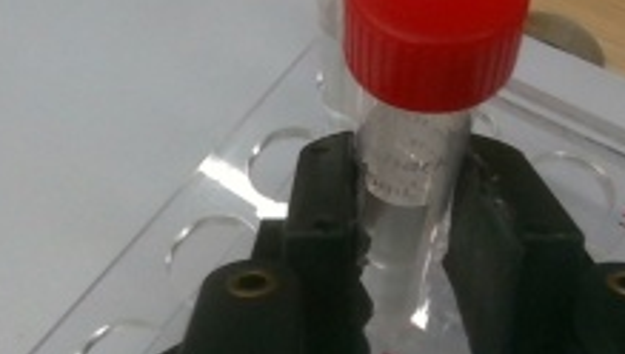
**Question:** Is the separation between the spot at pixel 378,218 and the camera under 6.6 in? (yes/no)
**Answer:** Yes

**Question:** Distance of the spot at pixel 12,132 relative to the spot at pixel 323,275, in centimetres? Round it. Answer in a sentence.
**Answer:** The distance of the spot at pixel 323,275 from the spot at pixel 12,132 is about 18 cm.

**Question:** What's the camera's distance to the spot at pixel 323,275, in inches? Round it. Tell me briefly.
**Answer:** The spot at pixel 323,275 sits 3 in from the camera.

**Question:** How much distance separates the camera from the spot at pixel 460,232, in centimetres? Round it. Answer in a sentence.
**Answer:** The spot at pixel 460,232 lies at roughly 9 cm from the camera.

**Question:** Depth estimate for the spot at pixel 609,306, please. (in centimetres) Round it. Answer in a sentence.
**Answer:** Measured from the camera, the spot at pixel 609,306 is 7 cm away.

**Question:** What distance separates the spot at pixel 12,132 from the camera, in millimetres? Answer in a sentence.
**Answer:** The camera is separated from the spot at pixel 12,132 by 221 mm.

